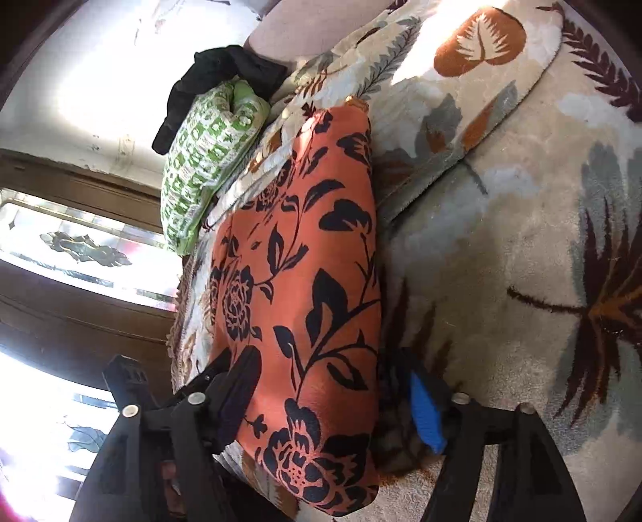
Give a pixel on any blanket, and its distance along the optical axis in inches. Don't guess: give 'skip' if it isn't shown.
x=522, y=241, 3.9 in
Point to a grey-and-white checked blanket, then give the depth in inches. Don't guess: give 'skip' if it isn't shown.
skip
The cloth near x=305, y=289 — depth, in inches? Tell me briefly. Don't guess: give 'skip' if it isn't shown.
The scene depth at the cloth near x=305, y=289 is 4.7 in.
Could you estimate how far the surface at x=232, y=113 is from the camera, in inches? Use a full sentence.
The surface at x=232, y=113 lies at roughly 15.3 in from the camera.
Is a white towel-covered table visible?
No
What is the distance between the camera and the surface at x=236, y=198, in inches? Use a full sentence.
From the lens, the surface at x=236, y=198 is about 17.6 in away.
